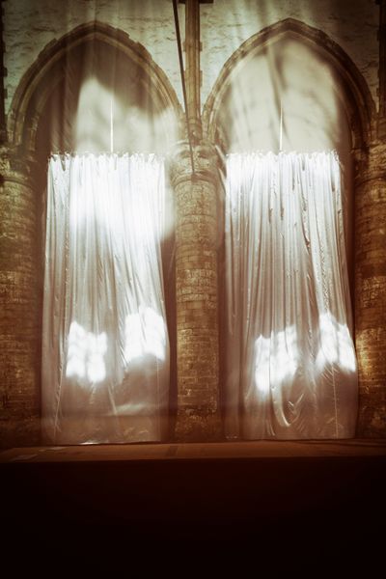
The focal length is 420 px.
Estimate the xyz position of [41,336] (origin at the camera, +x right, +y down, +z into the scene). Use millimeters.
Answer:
(-2482, 769, 6953)

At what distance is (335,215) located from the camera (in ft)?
23.5

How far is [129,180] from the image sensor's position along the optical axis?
7.22 m

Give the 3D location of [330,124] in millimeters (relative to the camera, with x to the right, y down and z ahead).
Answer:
(2396, -2867, 7371)

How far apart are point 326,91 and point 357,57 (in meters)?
0.69

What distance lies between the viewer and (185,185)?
683 cm

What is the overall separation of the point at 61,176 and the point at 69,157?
1.18ft

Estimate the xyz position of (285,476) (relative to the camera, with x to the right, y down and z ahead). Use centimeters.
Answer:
(97, 197, 445)

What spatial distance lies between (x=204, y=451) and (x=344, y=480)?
74.4 inches

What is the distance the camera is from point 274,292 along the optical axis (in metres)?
7.00

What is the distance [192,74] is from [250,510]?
6389mm

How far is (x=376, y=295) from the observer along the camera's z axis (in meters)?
6.71

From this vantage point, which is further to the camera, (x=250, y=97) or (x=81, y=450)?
(x=250, y=97)

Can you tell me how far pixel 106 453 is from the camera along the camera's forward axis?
5.68m

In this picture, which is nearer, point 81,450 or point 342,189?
point 81,450

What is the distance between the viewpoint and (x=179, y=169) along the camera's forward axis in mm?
6898

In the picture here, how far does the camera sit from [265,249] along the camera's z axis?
7.10 metres

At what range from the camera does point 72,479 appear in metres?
4.54

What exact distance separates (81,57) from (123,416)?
610 cm

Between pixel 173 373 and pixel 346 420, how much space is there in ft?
9.34
